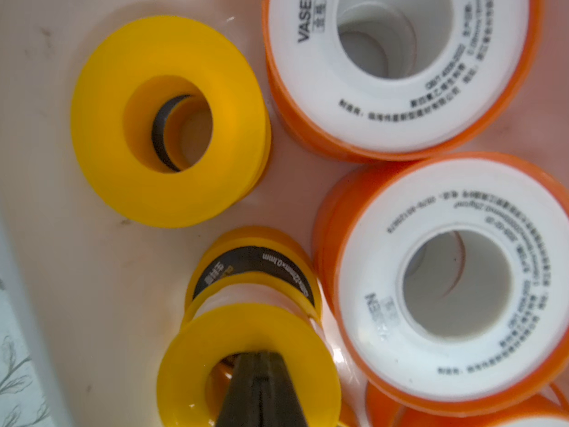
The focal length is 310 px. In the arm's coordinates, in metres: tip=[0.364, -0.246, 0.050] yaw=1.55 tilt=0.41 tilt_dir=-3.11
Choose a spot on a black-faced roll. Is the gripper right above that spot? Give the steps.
Black-faced roll: at (253, 261)
Where the gripper would land: (268, 369)
Error right in the image: about -0.006 m
Error up in the image: about 0.027 m
Image right, in the arm's axes = (cos(yaw), sin(yaw)) = (cos(1.55), sin(1.55)) = (0.021, 1.000)
Image up, in the arm's axes = (-sin(yaw), cos(yaw)) = (-1.000, 0.021)
Move = error right * image right + error up * image up = -0.006 * (0.021, 1.000) + 0.027 * (-1.000, 0.021) = (-0.027, -0.005) m
Goal = tip + move = (0.364, -0.246) + (-0.027, -0.005) = (0.337, -0.251) m
Length of the move = sqrt((-0.027)^2 + (-0.005)^2) = 0.027 m
Lined up (within 0.02 m)? 0.027 >= 0.02, so no
